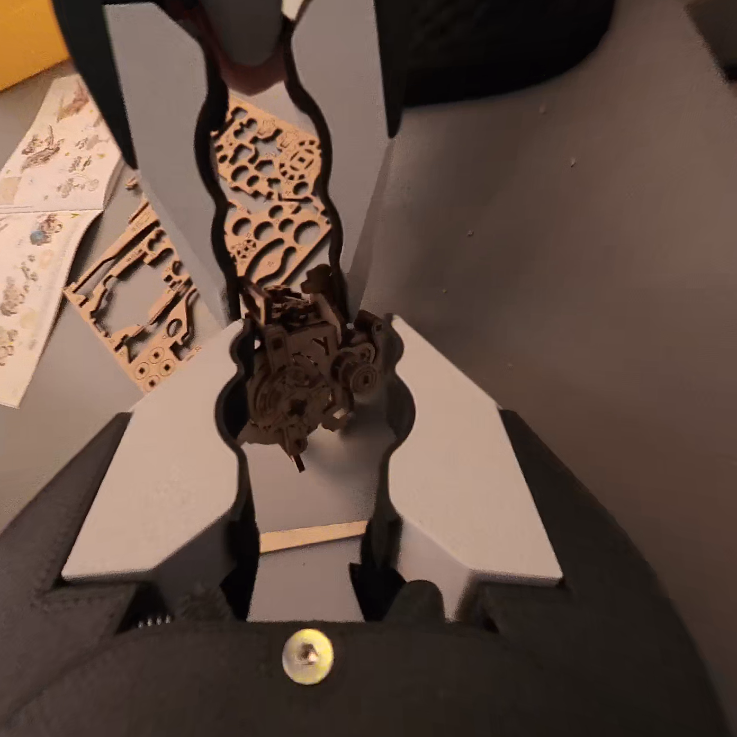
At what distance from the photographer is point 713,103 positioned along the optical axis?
205 millimetres

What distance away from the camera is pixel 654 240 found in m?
0.19

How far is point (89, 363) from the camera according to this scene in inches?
9.85

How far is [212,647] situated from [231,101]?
1.102 ft

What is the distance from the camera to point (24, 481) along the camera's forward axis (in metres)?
0.23

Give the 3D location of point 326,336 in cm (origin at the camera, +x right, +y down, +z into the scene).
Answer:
(-1.6, -1.2, 15.4)

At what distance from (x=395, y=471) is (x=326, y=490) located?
12.0 cm

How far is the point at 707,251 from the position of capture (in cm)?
18.6

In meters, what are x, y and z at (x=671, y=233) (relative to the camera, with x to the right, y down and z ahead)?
(0.123, -0.057, 0.192)

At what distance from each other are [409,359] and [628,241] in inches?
5.49

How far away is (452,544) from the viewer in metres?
0.07

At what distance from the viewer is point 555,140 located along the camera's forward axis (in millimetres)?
219

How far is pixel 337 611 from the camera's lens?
175mm

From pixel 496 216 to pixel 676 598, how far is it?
0.541 ft

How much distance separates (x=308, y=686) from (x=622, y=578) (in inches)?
1.86

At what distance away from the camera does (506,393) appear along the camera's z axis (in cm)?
18.7

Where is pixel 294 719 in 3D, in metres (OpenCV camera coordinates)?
(-0.008, 0.037, 0.046)
